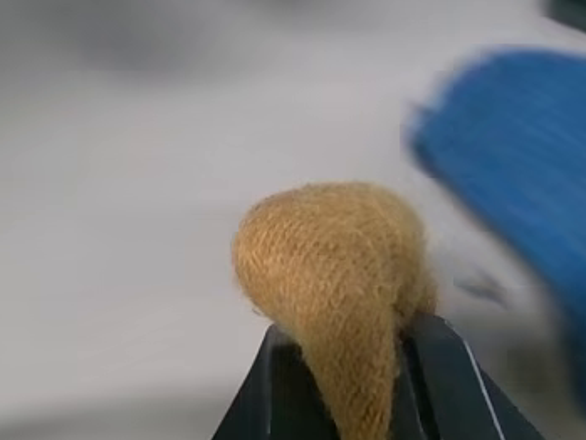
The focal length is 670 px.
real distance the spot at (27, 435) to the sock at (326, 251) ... 67mm
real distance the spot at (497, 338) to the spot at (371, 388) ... 61mm
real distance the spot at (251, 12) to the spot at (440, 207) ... 74mm
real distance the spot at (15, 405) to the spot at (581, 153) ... 118mm
